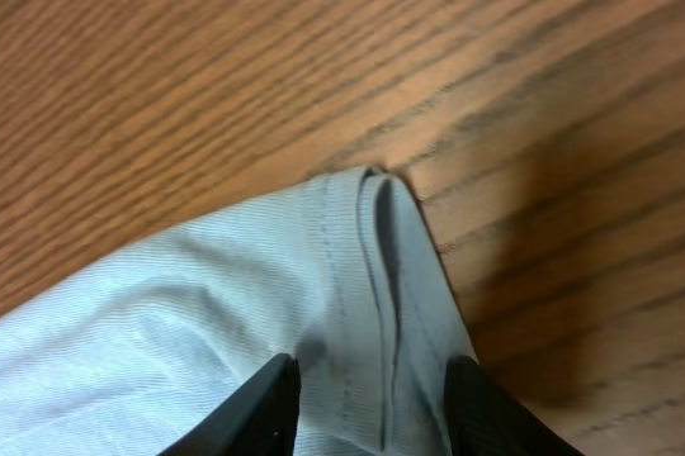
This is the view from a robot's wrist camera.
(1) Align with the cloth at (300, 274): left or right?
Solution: Looks like left.
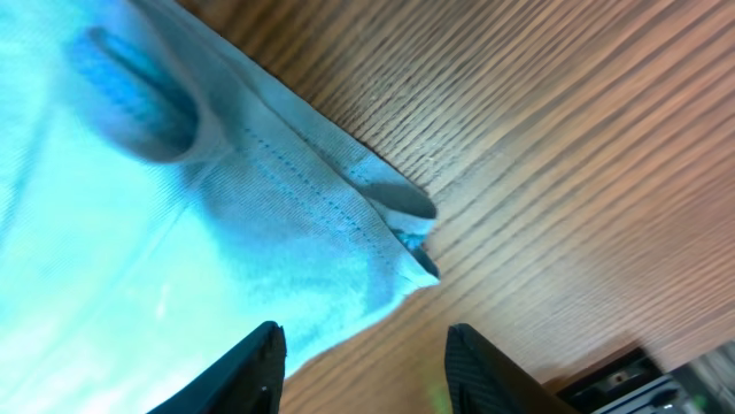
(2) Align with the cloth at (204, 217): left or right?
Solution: Looks like left.
